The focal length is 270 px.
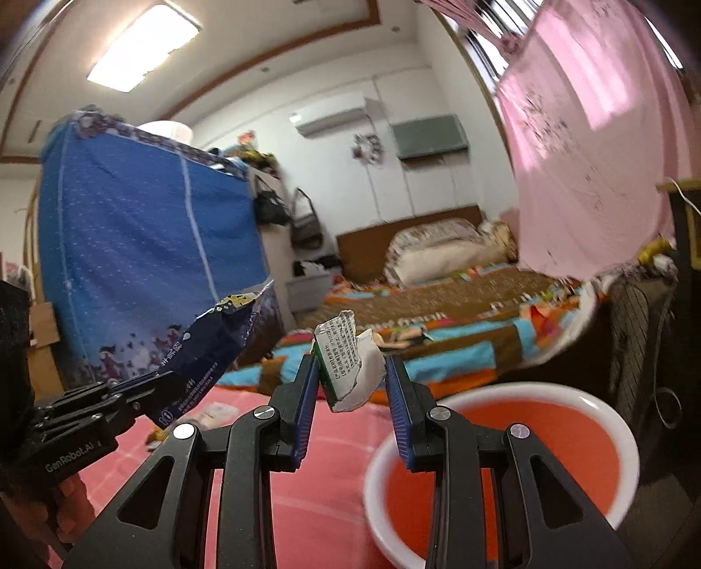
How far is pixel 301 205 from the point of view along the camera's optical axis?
2.667 metres

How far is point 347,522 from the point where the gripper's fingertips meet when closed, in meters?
0.166

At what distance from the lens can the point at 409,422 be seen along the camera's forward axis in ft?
0.252

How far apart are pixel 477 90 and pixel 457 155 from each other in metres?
0.890

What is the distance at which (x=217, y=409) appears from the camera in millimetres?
345

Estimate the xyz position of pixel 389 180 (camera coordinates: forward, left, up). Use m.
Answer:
(2.489, -0.416, 1.113)

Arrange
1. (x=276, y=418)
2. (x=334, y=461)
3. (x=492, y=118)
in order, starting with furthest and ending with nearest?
1. (x=492, y=118)
2. (x=334, y=461)
3. (x=276, y=418)

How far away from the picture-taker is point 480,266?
1819mm

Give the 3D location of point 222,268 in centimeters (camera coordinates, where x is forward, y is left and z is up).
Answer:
(144.6, 72.4, 13.7)

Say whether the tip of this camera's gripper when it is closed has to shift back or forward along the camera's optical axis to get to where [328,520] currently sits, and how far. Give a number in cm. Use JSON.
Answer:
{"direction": "forward", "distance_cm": 3.7}

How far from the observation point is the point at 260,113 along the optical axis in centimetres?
263.1

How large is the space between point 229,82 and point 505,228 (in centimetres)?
341.8

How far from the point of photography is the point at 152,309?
0.911 metres

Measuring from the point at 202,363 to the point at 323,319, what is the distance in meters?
1.259

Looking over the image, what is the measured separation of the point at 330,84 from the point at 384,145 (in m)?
1.061

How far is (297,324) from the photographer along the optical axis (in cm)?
235.1

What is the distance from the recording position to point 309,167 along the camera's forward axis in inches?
103.56

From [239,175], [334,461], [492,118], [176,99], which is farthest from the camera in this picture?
[176,99]

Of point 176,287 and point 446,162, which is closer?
point 176,287

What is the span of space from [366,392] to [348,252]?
250.5cm

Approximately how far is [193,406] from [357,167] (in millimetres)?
2743

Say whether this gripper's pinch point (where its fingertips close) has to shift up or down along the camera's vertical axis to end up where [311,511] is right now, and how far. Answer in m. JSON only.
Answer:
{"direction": "down", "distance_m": 0.150}

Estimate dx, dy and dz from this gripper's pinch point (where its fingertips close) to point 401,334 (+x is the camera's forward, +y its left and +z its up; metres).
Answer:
(0.755, -0.177, -0.104)

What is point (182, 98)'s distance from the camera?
229.2 cm

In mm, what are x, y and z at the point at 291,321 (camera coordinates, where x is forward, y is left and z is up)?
(2291, 487, -246)

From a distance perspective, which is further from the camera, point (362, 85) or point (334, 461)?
point (362, 85)

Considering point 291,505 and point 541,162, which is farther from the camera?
point 541,162
